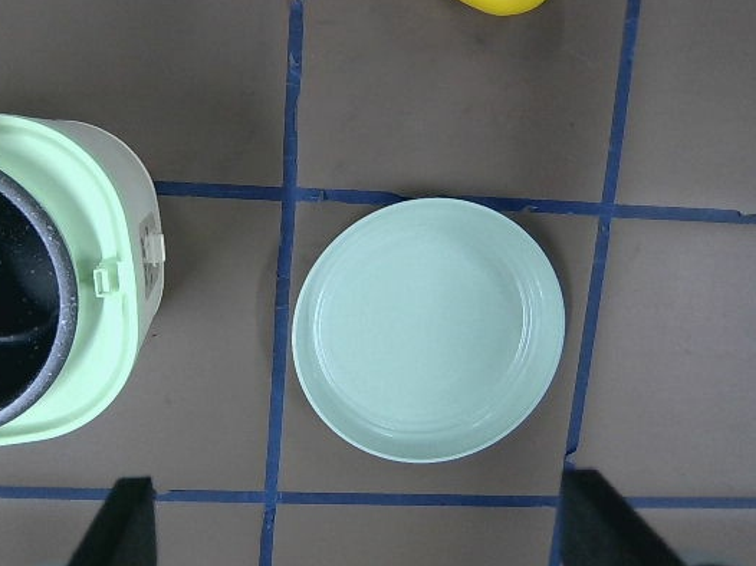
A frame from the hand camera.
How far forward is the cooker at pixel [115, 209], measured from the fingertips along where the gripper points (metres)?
0.159
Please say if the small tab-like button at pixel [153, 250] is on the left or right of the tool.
left
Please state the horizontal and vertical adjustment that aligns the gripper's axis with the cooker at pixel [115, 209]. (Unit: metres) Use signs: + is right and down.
(-0.101, -0.061)
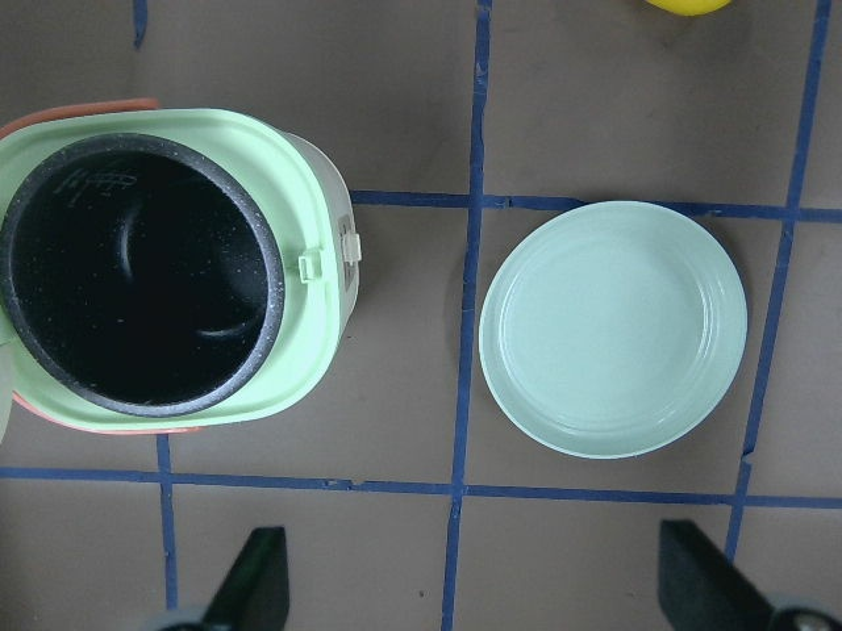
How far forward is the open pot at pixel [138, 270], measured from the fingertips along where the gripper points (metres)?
0.255
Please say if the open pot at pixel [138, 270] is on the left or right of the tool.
left
